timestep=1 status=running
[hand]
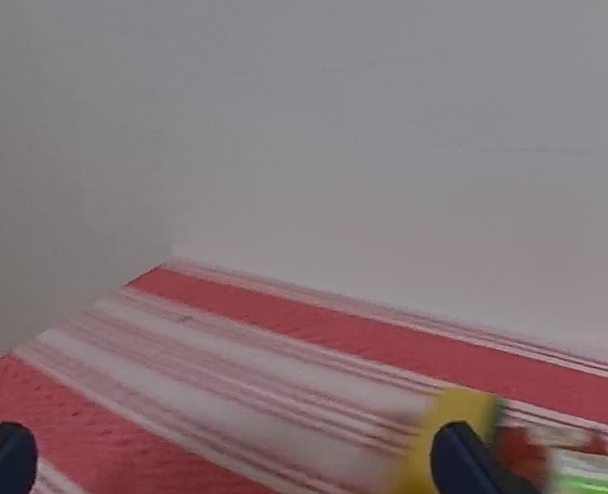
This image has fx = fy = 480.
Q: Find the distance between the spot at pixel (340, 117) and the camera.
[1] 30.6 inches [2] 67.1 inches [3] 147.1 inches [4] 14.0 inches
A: [4]
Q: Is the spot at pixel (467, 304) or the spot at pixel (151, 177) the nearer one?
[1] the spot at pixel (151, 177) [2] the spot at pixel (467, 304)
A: [2]
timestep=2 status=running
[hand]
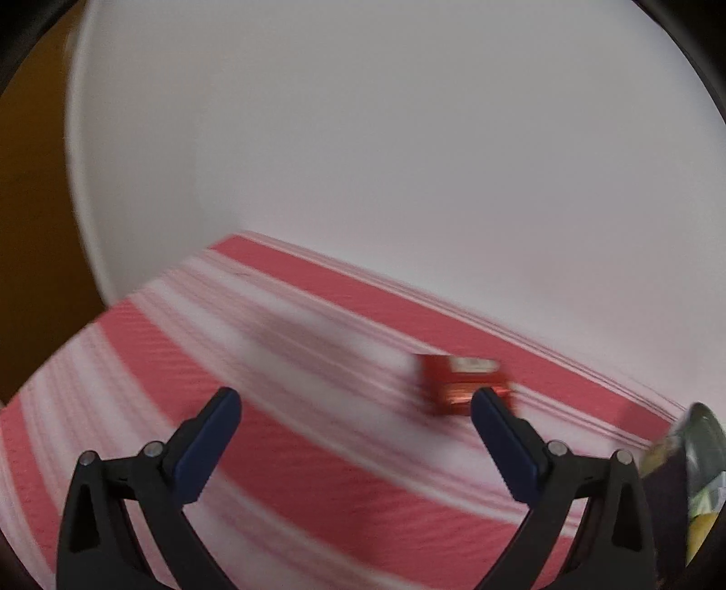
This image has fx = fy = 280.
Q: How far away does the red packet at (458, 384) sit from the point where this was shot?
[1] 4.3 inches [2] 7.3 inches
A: [2]
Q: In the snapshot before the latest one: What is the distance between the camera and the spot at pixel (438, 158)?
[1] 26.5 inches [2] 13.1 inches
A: [2]
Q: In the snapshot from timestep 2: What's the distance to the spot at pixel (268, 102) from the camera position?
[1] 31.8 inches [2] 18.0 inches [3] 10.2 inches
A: [3]
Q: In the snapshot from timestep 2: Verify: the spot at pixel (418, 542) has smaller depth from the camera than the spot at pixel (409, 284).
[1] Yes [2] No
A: [1]
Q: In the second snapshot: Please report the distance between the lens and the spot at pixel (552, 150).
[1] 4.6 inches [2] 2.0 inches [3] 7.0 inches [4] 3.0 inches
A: [3]
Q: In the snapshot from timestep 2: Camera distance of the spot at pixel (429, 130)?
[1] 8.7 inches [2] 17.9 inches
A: [1]
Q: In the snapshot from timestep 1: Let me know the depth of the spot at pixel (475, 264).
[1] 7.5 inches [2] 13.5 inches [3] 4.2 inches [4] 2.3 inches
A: [2]
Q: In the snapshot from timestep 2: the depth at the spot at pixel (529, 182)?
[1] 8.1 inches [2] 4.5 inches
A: [1]
